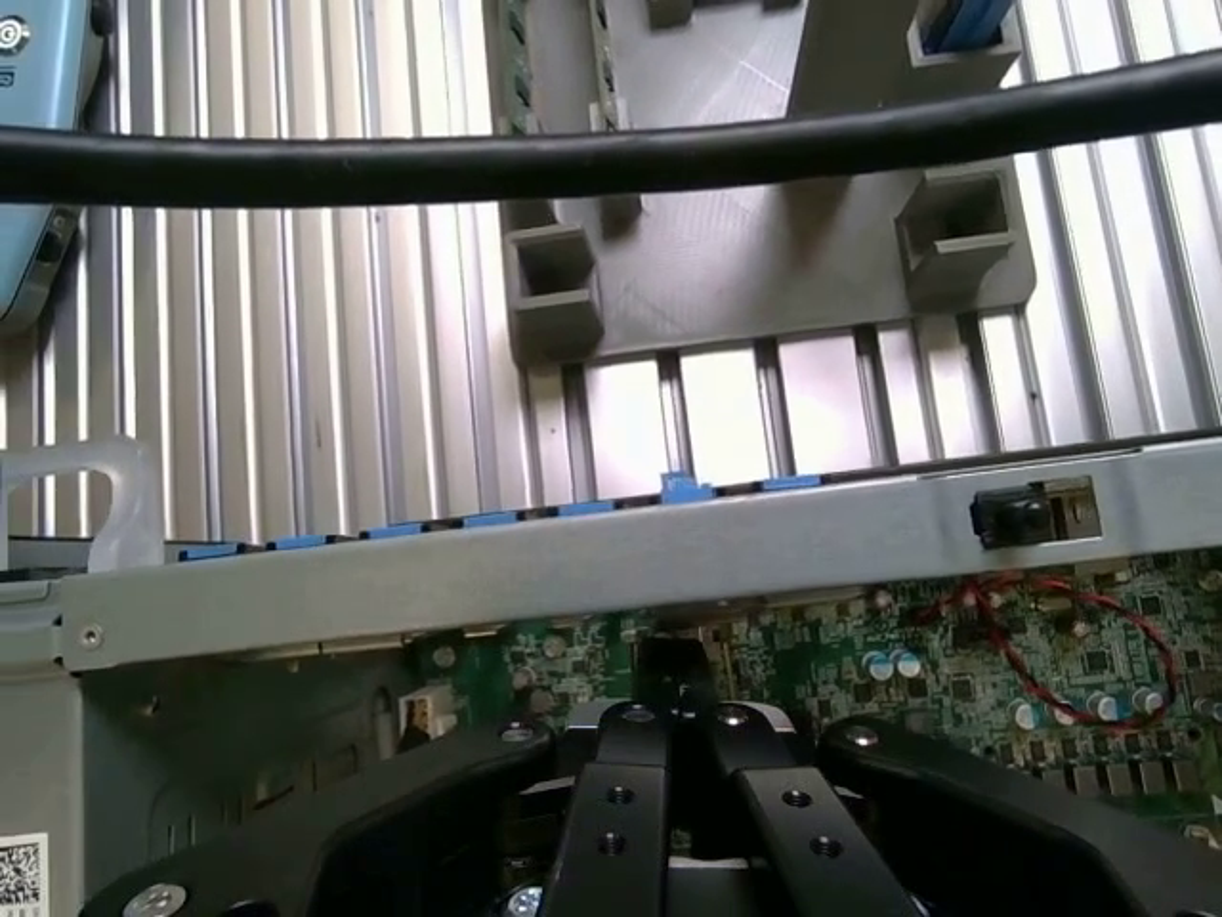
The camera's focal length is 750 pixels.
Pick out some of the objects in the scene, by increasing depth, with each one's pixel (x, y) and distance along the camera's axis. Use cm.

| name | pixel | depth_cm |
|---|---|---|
| black connector | [1020, 516] | 11.9 |
| white plastic handle | [132, 533] | 16.5 |
| red wire | [974, 589] | 25.8 |
| green circuit board | [829, 656] | 26.6 |

